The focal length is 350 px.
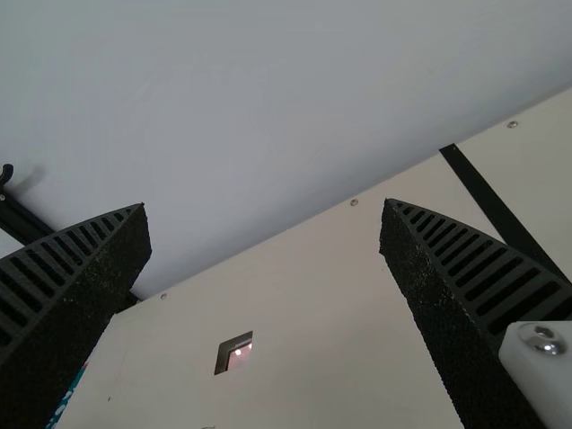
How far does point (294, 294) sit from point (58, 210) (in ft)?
1.781

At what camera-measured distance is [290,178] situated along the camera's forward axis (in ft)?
2.167

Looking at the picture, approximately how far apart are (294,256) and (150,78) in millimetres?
372

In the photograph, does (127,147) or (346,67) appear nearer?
(346,67)

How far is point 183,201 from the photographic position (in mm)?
702

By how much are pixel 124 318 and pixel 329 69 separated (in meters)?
0.658

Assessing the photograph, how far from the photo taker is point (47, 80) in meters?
0.577

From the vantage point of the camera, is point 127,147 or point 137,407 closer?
point 137,407

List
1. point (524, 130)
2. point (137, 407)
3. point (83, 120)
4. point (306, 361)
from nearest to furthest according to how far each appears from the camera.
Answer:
point (306, 361) → point (524, 130) → point (137, 407) → point (83, 120)

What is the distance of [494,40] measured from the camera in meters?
0.517

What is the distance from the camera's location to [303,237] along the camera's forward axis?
1.984ft

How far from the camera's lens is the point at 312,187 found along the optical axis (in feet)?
2.190

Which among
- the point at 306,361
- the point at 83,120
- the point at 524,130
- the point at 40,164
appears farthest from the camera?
the point at 40,164

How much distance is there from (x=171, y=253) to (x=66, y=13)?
46.9 cm

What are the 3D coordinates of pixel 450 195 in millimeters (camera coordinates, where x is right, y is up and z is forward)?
(225, 26, 479)

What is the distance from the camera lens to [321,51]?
1.755 feet

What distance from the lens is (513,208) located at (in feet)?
1.342

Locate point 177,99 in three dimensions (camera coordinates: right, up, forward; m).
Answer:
(-0.181, 0.191, 0.586)

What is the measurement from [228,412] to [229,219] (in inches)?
14.64

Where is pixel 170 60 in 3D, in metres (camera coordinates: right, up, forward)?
(-0.182, 0.241, 0.552)

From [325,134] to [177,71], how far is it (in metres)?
0.263

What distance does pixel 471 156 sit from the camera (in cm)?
51.0

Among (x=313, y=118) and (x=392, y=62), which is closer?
(x=392, y=62)
